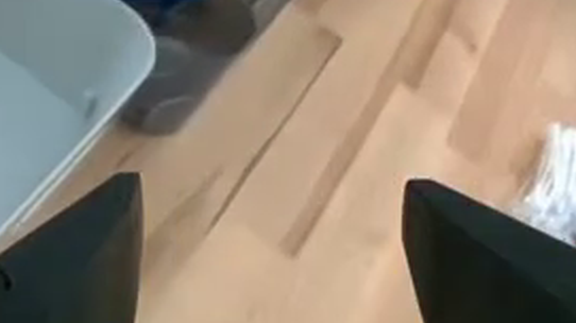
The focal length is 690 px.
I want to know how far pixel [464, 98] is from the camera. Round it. 0.47 m from the camera.
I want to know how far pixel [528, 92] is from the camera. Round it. 0.50 m from the camera.
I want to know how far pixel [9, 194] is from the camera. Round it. 0.31 m from the camera.
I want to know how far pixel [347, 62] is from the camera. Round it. 0.44 m from the camera.
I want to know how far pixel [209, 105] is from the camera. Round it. 0.38 m from the camera.
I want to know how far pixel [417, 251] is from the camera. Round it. 0.11 m from the camera.
